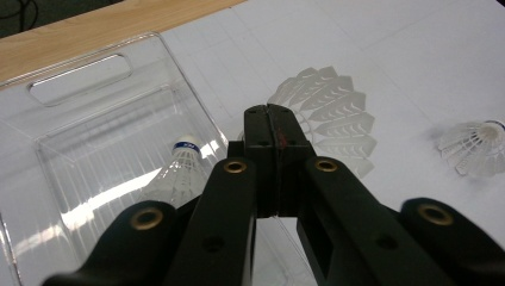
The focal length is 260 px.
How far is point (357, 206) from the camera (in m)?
0.06
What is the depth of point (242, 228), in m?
0.06
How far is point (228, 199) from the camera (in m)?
0.07
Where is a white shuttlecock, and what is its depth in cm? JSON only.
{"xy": [472, 143], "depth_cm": 30.6}
